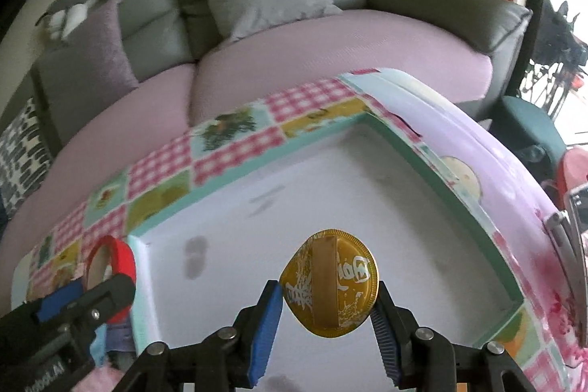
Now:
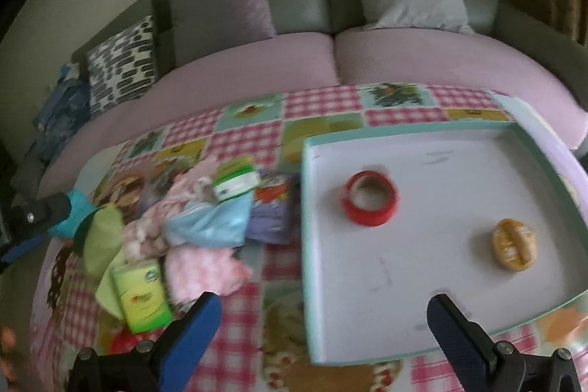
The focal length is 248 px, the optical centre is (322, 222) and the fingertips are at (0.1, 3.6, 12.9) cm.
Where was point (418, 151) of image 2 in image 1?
[244, 200]
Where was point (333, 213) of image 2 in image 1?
[167, 311]
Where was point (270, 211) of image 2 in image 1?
[119, 320]
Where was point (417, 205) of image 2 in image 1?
[238, 282]
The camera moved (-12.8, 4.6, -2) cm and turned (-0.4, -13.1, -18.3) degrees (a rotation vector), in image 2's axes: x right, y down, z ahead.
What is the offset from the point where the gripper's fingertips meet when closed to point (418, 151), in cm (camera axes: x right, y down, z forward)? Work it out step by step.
In image 1: (244, 200)
Lens distortion: too large to triangulate
Depth by eye ≈ 26.4 cm
Right of the camera ≈ 11.2 cm
Down from the camera ≈ -8.3 cm
From the fingertips = (right, down, depth) - fingertips = (11.2, -8.3, 26.4) - (0.1, 3.6, 12.9) = (11.1, -11.9, 13.5) cm
Is that point where the fingertips would close? no
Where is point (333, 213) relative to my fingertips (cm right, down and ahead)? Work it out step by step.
In image 1: (167, 311)
Lens distortion: too large to triangulate
Depth by eye ≈ 23.8 cm
Right of the camera = (x - centre x) × depth / focal length = (333 - 322) × 23.8 / 248 = 1.1 cm
Down from the camera = (y - centre y) × depth / focal length = (213 - 222) × 23.8 / 248 = -0.9 cm
From the fingertips = (right, down, depth) - fingertips = (1.1, -0.9, 23.8) - (0.1, 3.6, 12.9) = (1.0, -4.5, 10.9) cm
Is that point where the fingertips would close? no
